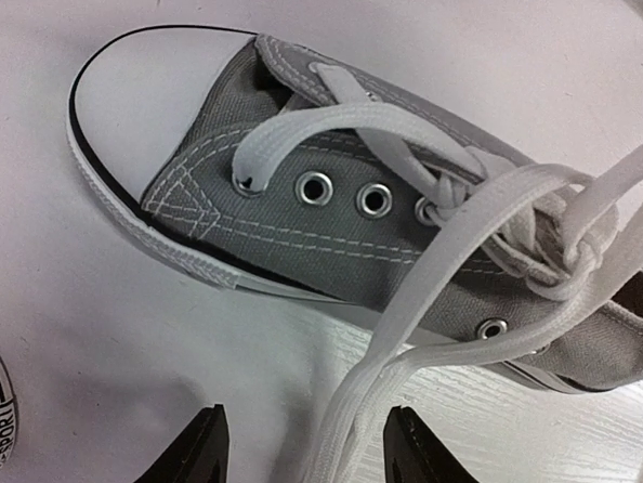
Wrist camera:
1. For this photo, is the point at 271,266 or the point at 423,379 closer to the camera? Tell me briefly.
The point at 271,266 is nearer.
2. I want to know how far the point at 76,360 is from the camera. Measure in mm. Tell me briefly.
It's about 111 mm away.
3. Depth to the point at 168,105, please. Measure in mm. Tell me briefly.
I'd say 92 mm.
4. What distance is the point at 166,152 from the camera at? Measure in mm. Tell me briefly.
It's 90 mm away.
